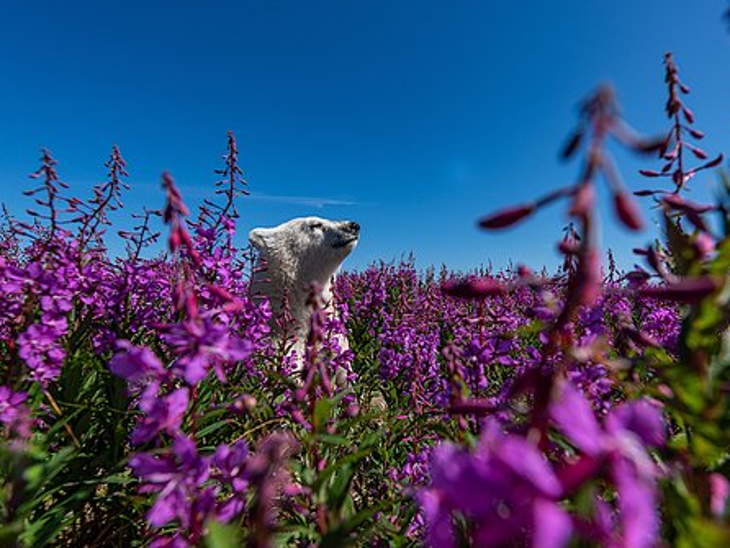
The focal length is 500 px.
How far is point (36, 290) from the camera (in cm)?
83.7
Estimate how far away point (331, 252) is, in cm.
243.1
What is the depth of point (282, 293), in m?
2.33
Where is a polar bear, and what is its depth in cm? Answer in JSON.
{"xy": [300, 265], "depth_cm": 241.4}
